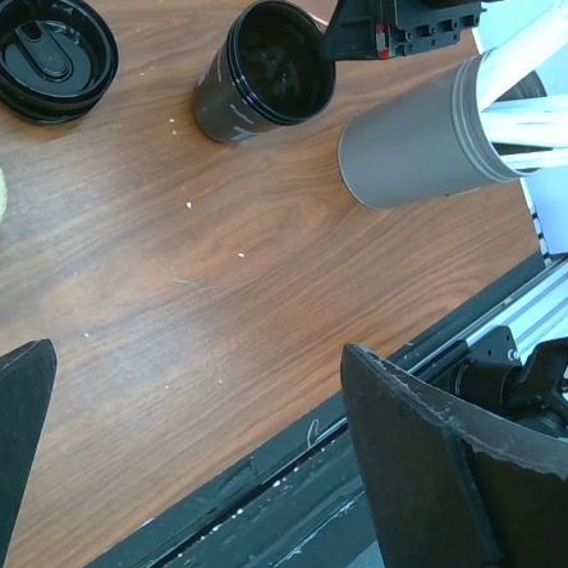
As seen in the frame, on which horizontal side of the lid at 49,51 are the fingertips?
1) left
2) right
2
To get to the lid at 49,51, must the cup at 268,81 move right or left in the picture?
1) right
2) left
2
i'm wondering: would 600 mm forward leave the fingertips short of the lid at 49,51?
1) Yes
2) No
2
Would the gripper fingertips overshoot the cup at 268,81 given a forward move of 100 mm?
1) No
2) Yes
1
